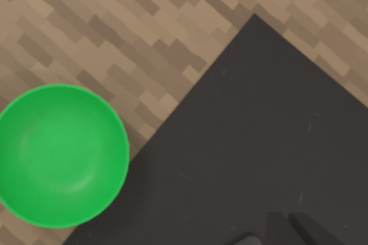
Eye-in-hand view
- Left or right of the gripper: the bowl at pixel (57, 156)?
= left
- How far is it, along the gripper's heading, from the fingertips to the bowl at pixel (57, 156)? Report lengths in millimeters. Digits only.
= 311
